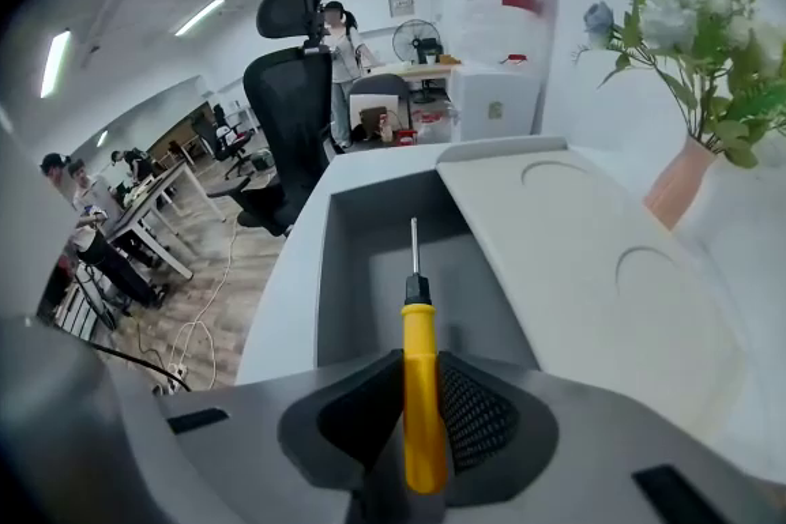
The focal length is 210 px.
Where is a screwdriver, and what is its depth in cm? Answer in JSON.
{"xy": [420, 320], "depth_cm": 11.2}
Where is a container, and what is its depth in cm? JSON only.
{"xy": [341, 271], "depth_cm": 15.6}
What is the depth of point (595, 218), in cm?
11.7
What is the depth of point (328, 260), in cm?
13.8
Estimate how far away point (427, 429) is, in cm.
8.8
